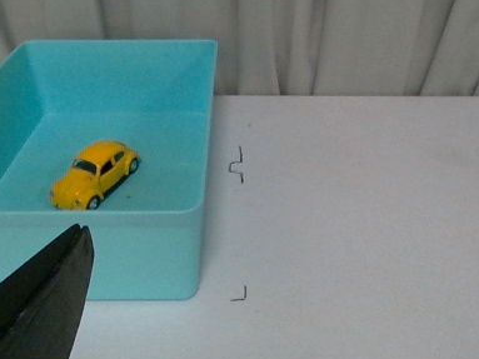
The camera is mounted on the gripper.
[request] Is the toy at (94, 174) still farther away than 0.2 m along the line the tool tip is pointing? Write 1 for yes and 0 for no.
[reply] 1
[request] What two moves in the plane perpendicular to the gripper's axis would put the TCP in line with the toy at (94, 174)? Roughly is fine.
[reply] left: 0.14 m, then down: 0.20 m
